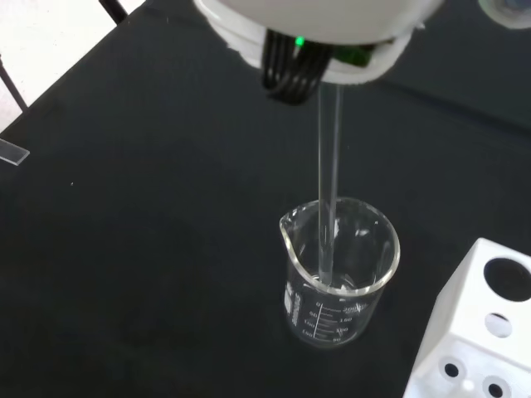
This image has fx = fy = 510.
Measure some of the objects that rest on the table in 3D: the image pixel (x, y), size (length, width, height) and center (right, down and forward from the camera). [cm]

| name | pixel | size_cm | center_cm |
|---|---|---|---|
| clear glass beaker | [367, 252] | [6.7, 6.6, 9.9] | [4.5, 5.6, 34.5] |

